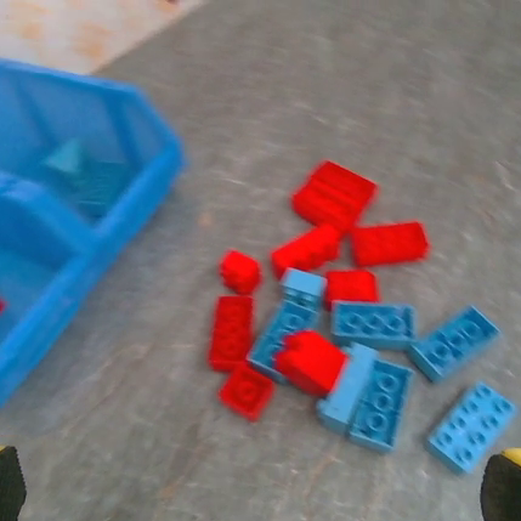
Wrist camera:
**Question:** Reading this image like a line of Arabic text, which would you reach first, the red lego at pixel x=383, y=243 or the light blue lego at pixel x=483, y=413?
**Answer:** the light blue lego

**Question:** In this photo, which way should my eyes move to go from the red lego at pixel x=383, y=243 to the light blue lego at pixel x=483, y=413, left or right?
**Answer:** right

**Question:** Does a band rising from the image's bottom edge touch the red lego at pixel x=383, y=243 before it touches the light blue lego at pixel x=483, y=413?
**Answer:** no

